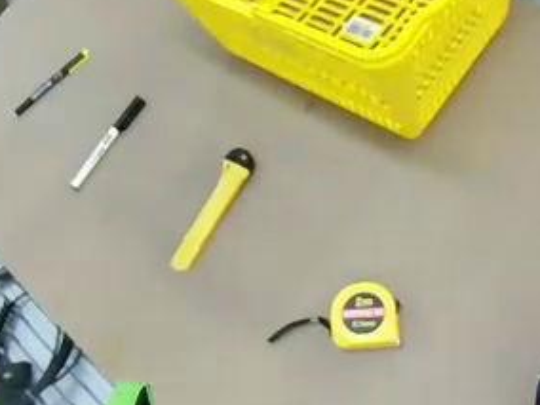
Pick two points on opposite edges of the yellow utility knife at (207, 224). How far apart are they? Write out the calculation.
Actual size ≈ 14.2 cm
Opposite edges: (182, 271), (247, 150)
Size in pixels = √((247 − 182)² + (271 − 150)²) = 137 px
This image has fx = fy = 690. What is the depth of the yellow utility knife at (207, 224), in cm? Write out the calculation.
Depth = focal length × actual size ÷ size in pixels = 690 × 14.2 ÷ 137 = 71.5 cm
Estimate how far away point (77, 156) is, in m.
0.813
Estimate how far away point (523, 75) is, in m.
0.692
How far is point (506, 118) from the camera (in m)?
0.673
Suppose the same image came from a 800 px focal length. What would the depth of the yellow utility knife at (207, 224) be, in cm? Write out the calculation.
Depth = focal length × actual size ÷ size in pixels = 800 × 14.2 ÷ 137 = 82.9 cm
